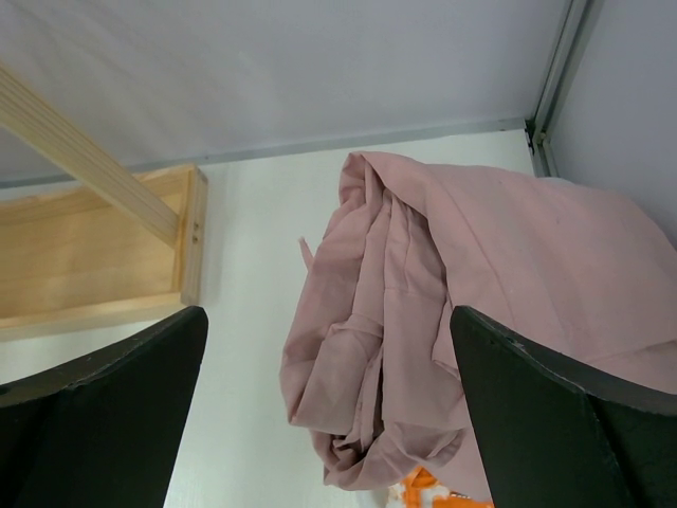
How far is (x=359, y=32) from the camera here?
53.7 cm

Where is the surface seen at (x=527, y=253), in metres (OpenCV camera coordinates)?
(0.134, -0.003, 0.292)

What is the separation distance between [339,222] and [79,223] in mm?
578

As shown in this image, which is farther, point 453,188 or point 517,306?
point 453,188

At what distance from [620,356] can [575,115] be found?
0.404 metres

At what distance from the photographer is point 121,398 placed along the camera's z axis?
0.089m

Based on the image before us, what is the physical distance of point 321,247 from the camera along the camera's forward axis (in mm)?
337

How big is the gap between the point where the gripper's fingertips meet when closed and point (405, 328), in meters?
0.154

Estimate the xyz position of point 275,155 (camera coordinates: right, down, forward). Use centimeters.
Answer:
(-10.8, -17.6, 71.0)

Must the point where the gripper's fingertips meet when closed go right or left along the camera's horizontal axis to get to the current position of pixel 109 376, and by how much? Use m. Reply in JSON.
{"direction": "left", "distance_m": 0.044}

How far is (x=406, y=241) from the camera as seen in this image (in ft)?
1.047

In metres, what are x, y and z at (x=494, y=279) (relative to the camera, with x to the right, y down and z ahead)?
(0.106, 0.015, 0.280)

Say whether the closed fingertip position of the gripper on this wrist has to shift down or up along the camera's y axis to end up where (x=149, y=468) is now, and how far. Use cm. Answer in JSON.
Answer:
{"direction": "down", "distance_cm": 3.3}

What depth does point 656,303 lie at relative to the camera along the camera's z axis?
29.8 centimetres

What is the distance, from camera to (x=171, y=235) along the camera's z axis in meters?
0.599

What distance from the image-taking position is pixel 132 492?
0.311 feet

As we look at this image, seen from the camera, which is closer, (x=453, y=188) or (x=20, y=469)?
(x=20, y=469)

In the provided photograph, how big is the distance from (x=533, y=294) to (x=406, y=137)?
45.4 centimetres

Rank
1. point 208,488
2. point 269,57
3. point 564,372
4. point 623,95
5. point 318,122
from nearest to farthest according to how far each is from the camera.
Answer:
1. point 564,372
2. point 623,95
3. point 208,488
4. point 269,57
5. point 318,122

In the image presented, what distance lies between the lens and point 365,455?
27.8 centimetres

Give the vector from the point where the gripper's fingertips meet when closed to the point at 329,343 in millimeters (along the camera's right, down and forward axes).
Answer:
(-3, 40, 144)

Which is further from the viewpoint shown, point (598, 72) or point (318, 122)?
point (318, 122)

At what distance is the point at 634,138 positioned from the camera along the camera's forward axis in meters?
0.435

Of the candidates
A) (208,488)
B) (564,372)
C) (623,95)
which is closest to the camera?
(564,372)

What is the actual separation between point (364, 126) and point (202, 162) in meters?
0.297

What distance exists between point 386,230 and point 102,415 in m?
0.263

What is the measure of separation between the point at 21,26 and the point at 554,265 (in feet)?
2.249
